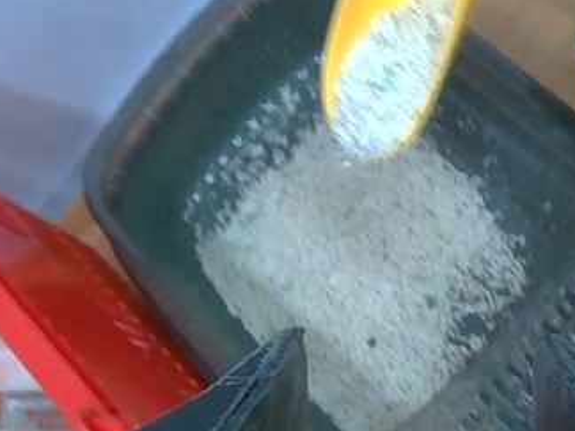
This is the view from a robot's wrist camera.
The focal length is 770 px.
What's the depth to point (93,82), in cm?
Around 66.0 cm.
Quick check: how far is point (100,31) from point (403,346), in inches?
Around 13.6 in, point to point.
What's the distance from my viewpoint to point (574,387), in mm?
The camera is 106 mm from point (574,387).
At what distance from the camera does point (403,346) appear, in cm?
Somewhere near 49.2 cm.
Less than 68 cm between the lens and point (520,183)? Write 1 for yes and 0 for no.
1
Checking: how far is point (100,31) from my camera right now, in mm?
634 mm or so.
